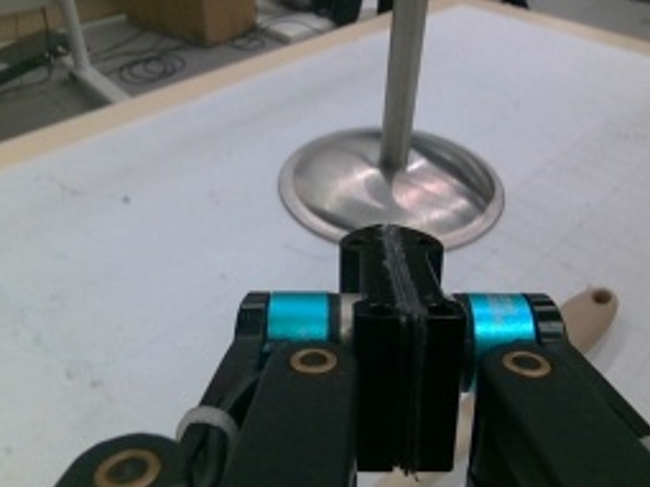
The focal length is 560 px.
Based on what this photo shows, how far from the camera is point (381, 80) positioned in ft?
1.664

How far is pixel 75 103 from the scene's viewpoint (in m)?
1.825

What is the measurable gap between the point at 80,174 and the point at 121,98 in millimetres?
1470

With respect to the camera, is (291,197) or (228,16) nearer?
(291,197)

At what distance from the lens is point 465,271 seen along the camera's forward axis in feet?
1.009

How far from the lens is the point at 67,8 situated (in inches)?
68.85

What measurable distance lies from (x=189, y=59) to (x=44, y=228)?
1.948 m

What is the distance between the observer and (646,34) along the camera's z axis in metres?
2.528

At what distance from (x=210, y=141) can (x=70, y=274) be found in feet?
0.510

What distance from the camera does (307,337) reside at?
7.6cm

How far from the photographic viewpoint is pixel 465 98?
483 mm

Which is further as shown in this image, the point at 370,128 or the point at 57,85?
the point at 57,85

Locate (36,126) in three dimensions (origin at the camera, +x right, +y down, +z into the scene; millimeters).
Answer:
(-878, -358, 1693)

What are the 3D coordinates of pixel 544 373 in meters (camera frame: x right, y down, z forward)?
(0.027, 0.016, 0.067)

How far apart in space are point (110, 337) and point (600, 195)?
31.7 cm

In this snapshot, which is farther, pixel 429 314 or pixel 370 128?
pixel 370 128

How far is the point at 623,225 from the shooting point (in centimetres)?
34.4
